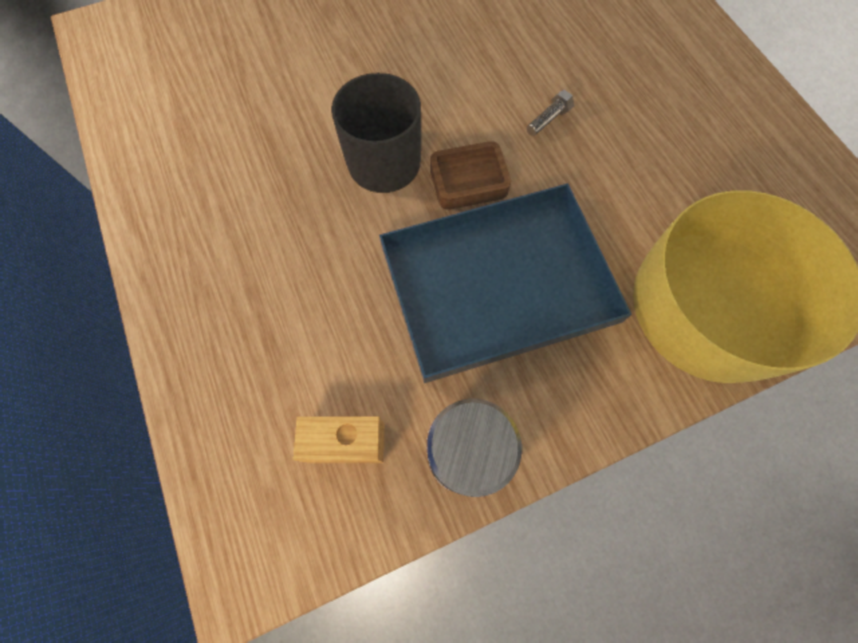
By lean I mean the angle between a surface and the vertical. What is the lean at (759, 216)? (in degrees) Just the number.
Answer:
2
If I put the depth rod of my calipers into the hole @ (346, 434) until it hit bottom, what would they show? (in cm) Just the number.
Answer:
0.8
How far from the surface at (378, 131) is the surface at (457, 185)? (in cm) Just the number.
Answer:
12.7
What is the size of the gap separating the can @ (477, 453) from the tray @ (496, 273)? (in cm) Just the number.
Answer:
4.3
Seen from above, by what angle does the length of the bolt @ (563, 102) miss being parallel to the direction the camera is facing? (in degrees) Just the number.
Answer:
45
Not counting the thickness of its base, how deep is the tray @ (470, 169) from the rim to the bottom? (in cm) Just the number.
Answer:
1.5
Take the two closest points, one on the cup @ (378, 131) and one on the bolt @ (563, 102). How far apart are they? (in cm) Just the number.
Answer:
13.6
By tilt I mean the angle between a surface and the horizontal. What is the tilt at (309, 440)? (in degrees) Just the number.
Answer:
0
